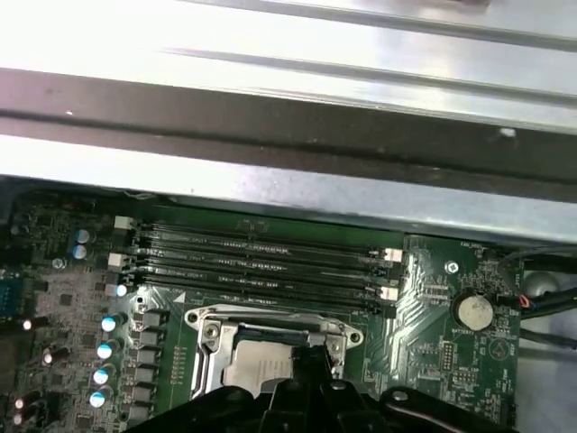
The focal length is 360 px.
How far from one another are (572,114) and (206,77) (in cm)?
24.8

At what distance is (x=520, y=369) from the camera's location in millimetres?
220

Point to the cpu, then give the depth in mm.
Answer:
(256, 370), 196 mm

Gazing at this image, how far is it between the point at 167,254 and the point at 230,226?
40 millimetres

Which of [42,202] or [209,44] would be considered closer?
[42,202]

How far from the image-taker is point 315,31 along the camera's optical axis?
240mm

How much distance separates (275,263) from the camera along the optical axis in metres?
0.206

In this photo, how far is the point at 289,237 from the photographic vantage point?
8.18 inches

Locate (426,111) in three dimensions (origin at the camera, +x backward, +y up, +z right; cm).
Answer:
(-24.0, 7.3, 9.4)

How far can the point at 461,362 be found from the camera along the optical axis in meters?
0.206

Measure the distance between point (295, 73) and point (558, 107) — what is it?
179 mm

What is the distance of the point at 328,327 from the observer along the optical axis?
0.666 feet

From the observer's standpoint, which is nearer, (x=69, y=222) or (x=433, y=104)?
(x=69, y=222)

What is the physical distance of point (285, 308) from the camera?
0.672 feet

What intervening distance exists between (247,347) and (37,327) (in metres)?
0.119

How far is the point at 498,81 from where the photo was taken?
0.240m

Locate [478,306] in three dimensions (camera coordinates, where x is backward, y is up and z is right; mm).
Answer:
(-202, -49, 109)
